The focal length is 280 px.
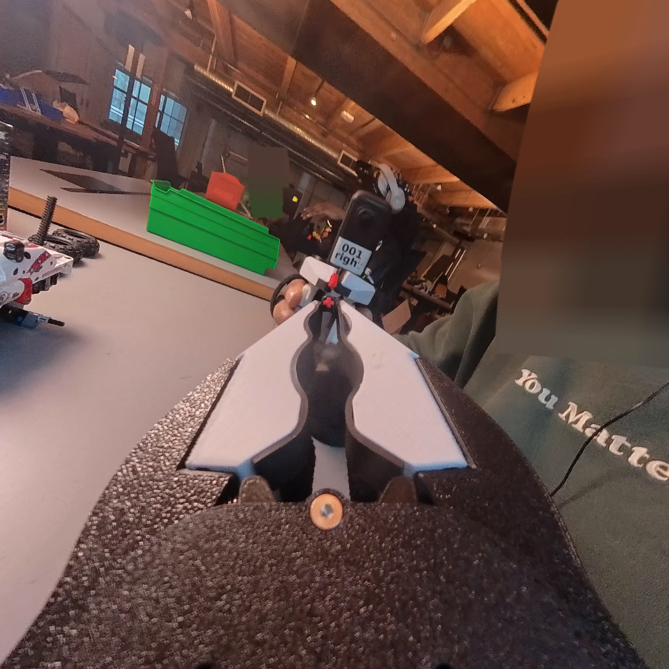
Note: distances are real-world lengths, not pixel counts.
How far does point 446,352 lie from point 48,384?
42.2 cm

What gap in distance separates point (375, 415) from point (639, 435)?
0.782 feet

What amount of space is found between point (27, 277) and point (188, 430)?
0.890 feet

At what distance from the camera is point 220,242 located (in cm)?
65.9

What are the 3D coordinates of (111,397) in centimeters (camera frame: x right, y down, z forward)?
(-19.1, 5.3, 24.0)

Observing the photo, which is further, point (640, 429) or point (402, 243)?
point (402, 243)

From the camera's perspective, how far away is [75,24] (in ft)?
10.741

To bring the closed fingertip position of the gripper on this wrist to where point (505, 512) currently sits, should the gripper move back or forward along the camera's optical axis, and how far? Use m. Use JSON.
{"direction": "back", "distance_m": 0.097}

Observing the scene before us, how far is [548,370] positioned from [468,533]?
27.9 cm

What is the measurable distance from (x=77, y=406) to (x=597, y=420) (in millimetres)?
403

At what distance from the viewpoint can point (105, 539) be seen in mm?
52

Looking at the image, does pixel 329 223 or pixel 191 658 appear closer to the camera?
pixel 191 658

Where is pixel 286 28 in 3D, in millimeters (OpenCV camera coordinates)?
(-552, -3504, 3209)

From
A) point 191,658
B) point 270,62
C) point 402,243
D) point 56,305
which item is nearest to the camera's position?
point 191,658

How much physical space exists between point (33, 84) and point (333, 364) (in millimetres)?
3790

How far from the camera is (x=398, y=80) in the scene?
3391 millimetres

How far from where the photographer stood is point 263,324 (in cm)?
53.1

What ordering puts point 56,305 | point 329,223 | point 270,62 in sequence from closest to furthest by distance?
1. point 56,305
2. point 329,223
3. point 270,62

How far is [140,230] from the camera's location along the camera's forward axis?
59.6 cm

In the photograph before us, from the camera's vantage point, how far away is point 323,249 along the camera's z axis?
248.1 cm

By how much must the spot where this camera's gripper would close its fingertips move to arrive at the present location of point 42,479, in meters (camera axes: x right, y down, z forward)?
(-0.174, 0.101, 0.014)

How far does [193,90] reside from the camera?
4840 millimetres

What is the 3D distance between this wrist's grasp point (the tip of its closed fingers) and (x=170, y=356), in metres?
0.258

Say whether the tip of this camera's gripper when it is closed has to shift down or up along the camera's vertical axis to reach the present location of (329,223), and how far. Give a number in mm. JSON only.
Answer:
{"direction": "up", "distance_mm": 795}

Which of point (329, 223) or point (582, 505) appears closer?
point (582, 505)

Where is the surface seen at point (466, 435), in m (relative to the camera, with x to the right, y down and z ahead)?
(0.033, 0.026, 0.071)

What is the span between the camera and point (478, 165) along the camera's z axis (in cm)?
405.0
